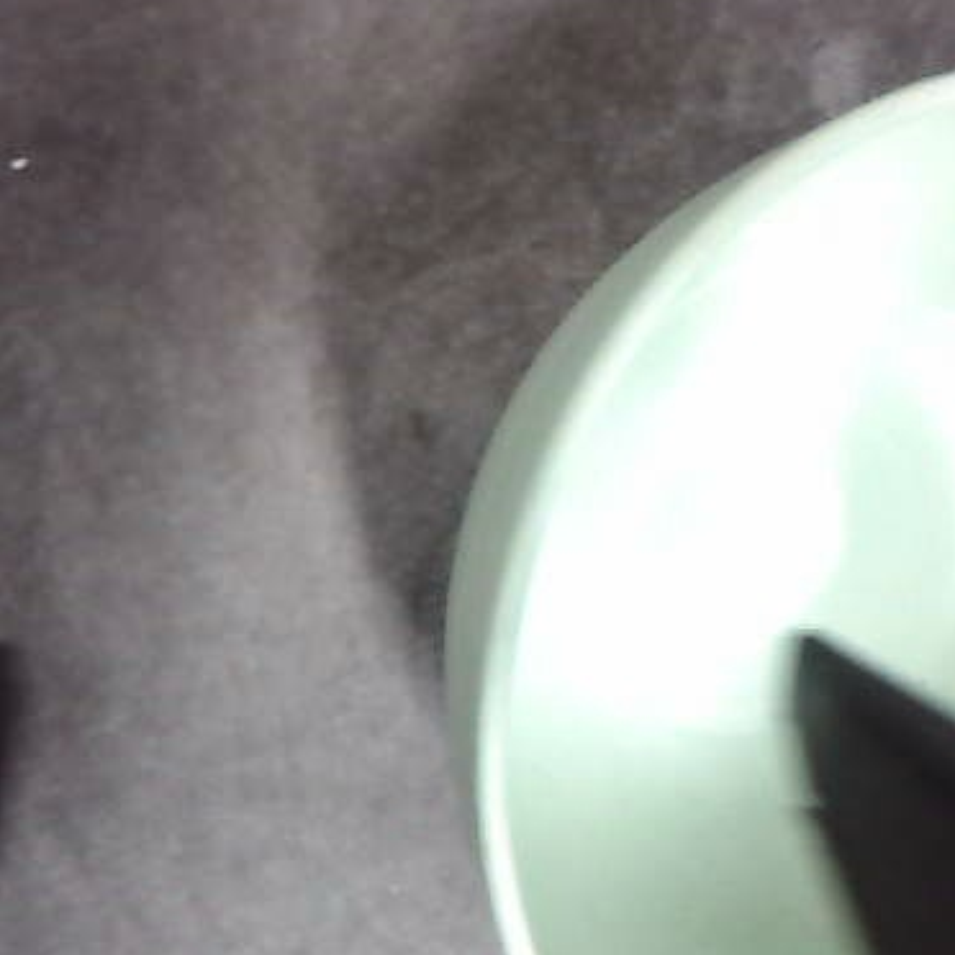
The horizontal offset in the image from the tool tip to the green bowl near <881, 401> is 71 mm to the right.
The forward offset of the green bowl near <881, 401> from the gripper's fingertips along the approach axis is 59 mm.
